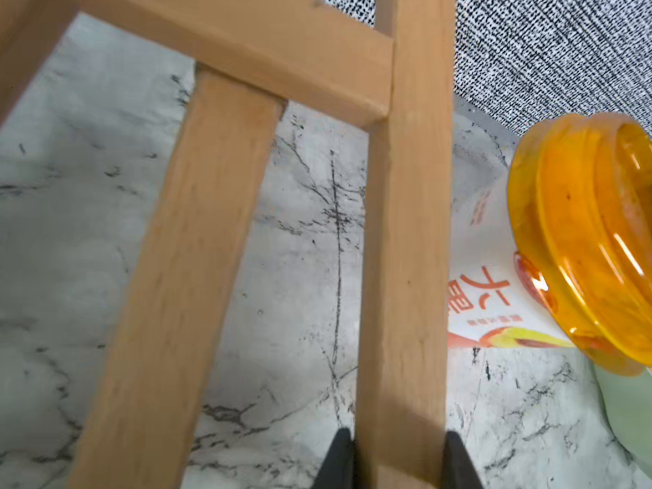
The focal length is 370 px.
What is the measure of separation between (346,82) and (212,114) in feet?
0.092

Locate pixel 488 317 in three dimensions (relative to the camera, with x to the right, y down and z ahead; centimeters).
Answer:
(6.3, 2.7, 13.5)

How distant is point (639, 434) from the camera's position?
230 mm

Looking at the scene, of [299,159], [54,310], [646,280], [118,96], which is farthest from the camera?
[299,159]

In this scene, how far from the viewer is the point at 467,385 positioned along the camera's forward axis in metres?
0.188

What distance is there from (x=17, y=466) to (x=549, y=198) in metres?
0.156

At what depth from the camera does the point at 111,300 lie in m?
0.123

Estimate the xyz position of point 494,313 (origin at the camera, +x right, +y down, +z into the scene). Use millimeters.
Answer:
(64, 24, 132)

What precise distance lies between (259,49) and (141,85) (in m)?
0.091

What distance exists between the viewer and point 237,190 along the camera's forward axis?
0.080m

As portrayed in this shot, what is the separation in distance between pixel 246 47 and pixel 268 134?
0.017 m

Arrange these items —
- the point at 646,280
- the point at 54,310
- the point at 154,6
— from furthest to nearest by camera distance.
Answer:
the point at 54,310, the point at 646,280, the point at 154,6

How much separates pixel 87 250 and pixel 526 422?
0.743 ft

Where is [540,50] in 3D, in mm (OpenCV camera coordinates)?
(172, -145, 268)

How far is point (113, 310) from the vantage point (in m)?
0.122

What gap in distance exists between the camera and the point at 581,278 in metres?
0.100

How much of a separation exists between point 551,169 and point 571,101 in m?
0.277

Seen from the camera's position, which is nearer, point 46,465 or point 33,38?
point 33,38

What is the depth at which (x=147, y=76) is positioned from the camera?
0.147 meters

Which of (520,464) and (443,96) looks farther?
(520,464)

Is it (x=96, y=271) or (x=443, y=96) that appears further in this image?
(x=96, y=271)

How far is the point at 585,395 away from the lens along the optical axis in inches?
9.63

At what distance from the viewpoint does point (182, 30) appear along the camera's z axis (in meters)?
0.072
